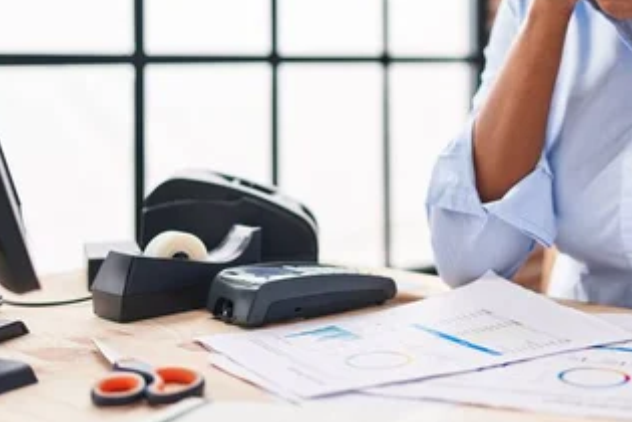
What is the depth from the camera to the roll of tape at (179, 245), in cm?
112.0
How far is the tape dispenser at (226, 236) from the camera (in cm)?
121.0
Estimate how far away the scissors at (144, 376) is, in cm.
75.9
